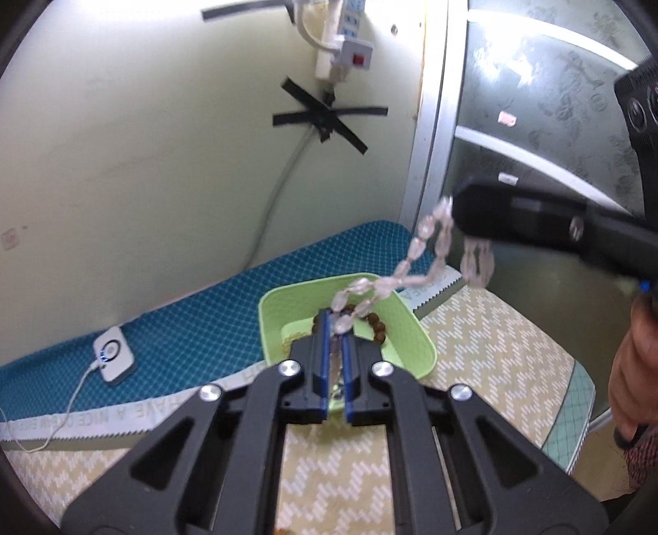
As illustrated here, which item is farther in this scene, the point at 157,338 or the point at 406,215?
the point at 406,215

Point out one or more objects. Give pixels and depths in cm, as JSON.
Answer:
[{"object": "yellow patterned cover", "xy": [494, 350], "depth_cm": 29.9}, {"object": "green tray", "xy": [288, 301], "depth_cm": 32.6}, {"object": "power strip", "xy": [341, 45], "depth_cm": 22.6}]

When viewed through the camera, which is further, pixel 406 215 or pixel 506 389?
pixel 406 215

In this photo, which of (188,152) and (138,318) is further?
(138,318)

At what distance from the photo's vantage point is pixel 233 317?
0.339 m

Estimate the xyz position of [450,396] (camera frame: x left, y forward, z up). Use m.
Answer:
(-0.035, 0.061, -0.040)

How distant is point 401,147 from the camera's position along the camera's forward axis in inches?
19.36

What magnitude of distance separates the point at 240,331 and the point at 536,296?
22.53 inches

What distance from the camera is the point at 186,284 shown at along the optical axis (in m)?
0.341

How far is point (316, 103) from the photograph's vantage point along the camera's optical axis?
0.318 m

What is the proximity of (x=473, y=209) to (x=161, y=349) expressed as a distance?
0.368m

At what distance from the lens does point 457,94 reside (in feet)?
1.246

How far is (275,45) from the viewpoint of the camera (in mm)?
236

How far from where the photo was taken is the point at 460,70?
13.64 inches

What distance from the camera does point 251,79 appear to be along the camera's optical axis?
249 millimetres

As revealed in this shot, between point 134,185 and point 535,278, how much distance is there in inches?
27.47

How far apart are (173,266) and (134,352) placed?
143mm

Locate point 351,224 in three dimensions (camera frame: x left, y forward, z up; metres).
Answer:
(-0.040, 0.513, 0.073)
